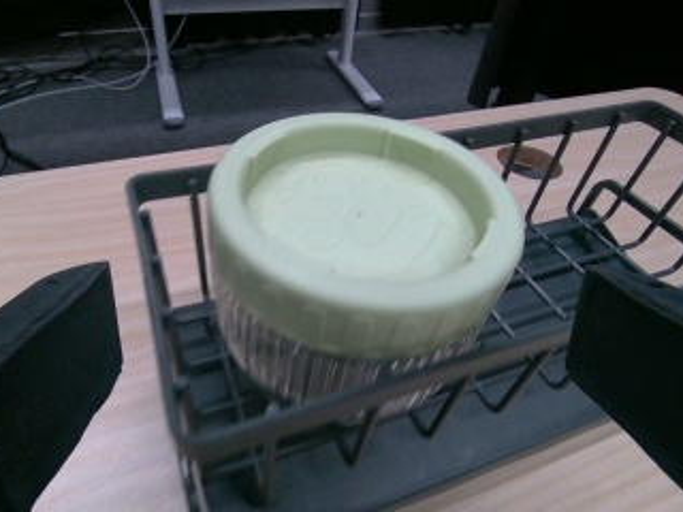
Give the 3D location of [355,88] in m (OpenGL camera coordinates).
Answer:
(0.051, 0.659, -1.832)

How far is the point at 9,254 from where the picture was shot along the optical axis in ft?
0.795

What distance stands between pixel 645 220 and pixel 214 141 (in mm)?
1365

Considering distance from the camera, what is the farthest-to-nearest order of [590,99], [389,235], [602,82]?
[602,82] → [590,99] → [389,235]

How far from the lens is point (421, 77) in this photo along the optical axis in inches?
79.93

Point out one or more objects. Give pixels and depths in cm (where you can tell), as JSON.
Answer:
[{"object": "black wire rack", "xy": [169, 321]}, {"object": "pale green lid", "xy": [366, 246], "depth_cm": 11.5}]

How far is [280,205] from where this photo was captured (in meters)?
0.124

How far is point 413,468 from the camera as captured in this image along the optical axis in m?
0.174

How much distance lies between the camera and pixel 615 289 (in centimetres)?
8.5

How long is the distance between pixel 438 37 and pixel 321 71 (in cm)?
80.6

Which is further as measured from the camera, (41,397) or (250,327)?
(250,327)

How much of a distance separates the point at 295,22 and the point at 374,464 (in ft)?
7.605

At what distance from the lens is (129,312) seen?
22.5cm

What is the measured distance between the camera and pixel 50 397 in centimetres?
6.5

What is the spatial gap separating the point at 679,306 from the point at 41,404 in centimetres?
9.9

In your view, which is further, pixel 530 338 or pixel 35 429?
pixel 530 338

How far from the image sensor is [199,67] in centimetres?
188.2

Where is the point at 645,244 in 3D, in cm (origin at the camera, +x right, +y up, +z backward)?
(19.7, 0.8, -31.8)
